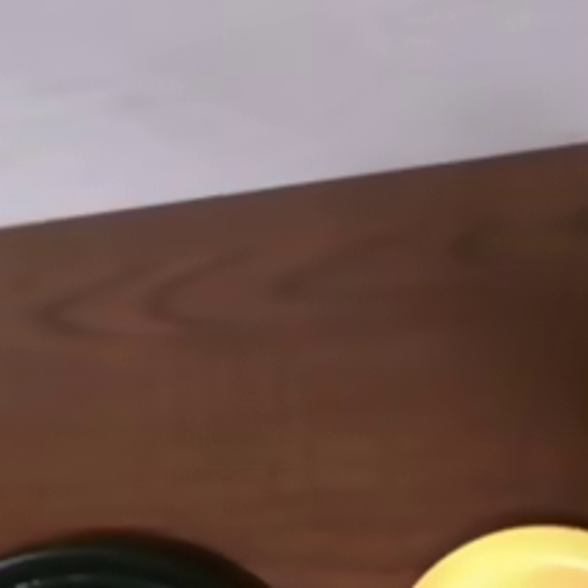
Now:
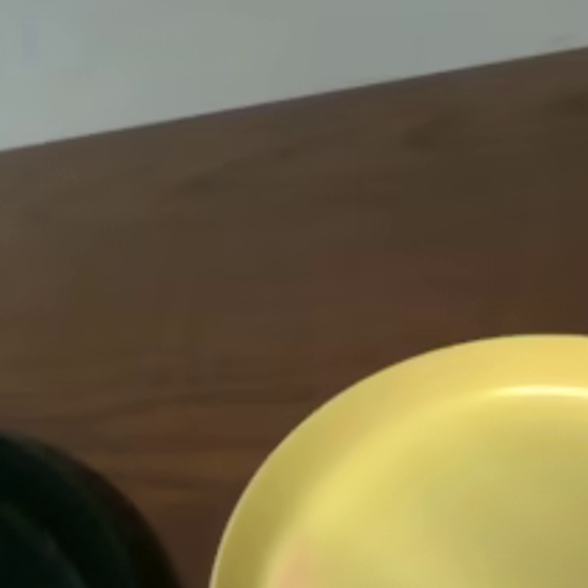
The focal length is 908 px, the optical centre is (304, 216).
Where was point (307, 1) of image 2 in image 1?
[364, 112]
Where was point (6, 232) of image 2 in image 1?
[137, 325]
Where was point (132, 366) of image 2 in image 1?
[270, 486]
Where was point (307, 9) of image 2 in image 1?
[364, 117]
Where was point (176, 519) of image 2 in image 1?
out of view
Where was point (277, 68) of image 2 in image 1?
[336, 155]
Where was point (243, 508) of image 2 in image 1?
out of view
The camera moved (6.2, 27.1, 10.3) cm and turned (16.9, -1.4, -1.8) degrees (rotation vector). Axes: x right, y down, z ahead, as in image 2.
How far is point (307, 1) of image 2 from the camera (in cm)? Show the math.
Same point in image 1: (364, 112)
Lens distortion: small
Corrected for the turn = (364, 112) rotated by (-16.9, 1.4, 1.8) degrees = (386, 384)
Disparity in y = 384 - 1 = 383 px
Pixels from centre = 384 - 216 = 168 px
Depth = (focal length * move down - pixels from centre * move ahead) / disparity = (908 * 27.1 - 168 * 10.3) / 383 = (24606.8 - 1730.4) / 383 = 22876.4 / 383 = 59.7 cm
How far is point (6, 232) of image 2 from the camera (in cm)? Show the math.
Same point in image 1: (137, 325)
Lens distortion: small
Corrected for the turn = (137, 325) rotated by (-16.9, 1.4, 1.8) degrees = (139, 609)
Disparity in y = 609 - 232 = 377 px
Pixels from centre = 609 - 216 = 393 px
Depth = (focal length * move down - pixels from centre * move ahead) / disparity = (908 * 27.1 - 393 * 10.3) / 377 = (24606.8 - 4047.9) / 377 = 20558.9 / 377 = 54.5 cm
